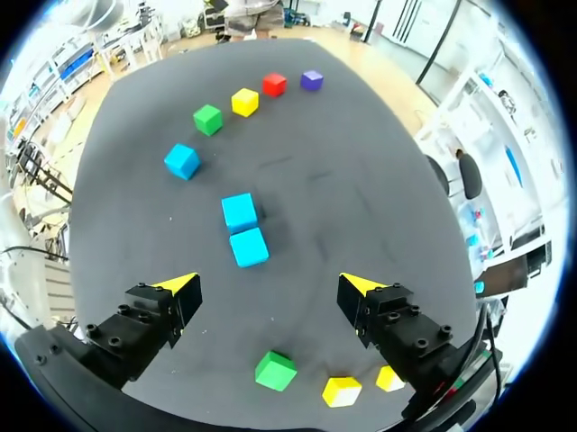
1. How far away does the green cube at column 209, row 116 sit from the point where this was shot?
Approximately 22.9 cm.
2. Give me the width of the blue cube at column 249, row 247, please.
Approximately 3.1 cm.
